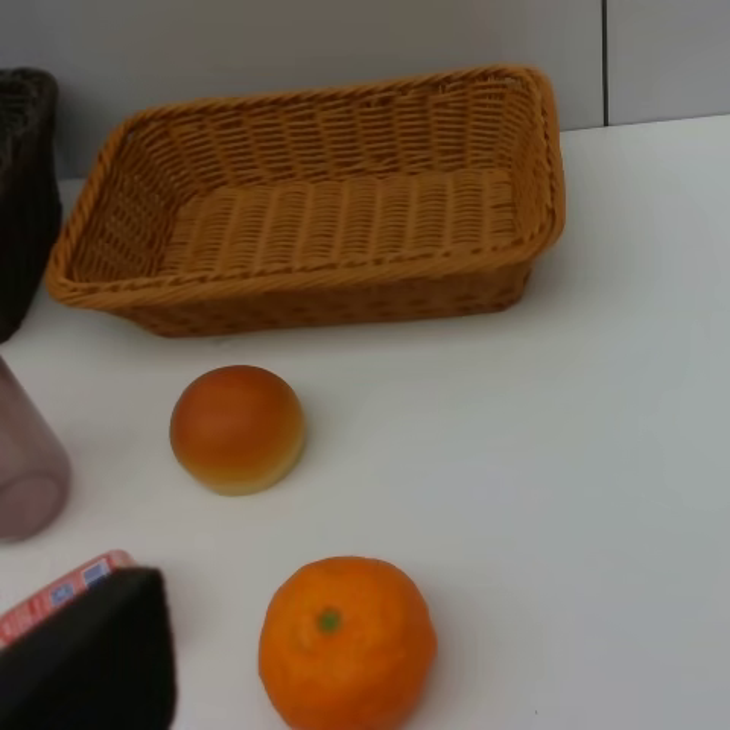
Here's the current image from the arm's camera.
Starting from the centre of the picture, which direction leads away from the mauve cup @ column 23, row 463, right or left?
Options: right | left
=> right
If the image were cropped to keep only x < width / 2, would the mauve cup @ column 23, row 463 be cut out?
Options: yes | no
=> no
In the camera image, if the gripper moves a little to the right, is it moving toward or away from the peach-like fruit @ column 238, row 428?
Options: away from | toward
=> away from
